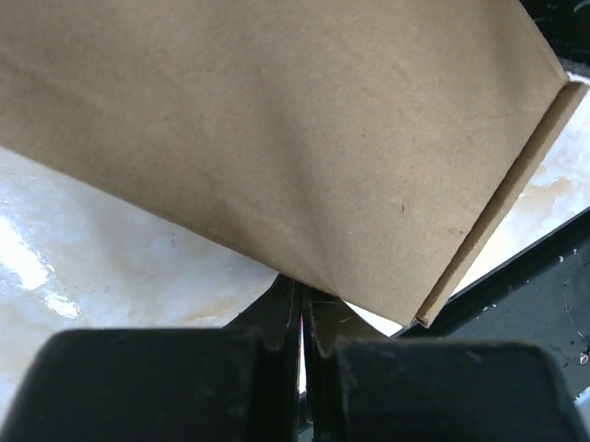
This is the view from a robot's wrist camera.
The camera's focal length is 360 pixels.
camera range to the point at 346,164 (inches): 3.7
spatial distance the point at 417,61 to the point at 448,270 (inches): 2.5
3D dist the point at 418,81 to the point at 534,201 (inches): 5.4
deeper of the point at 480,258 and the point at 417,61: point at 480,258
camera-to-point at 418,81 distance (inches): 3.6
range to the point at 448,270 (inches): 4.5
